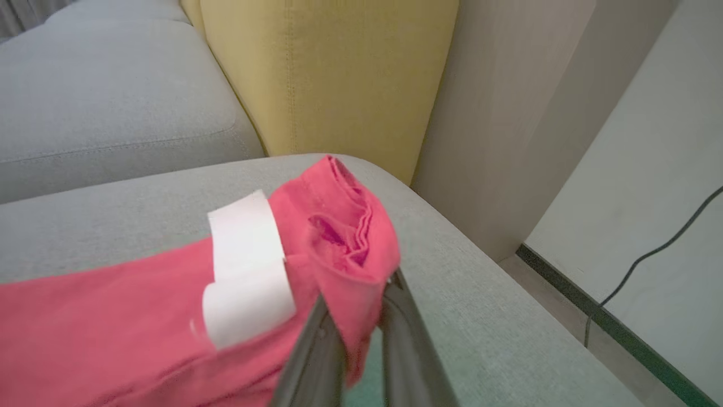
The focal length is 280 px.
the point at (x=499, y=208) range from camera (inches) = 20.1
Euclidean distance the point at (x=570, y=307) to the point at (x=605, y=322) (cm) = 7.2
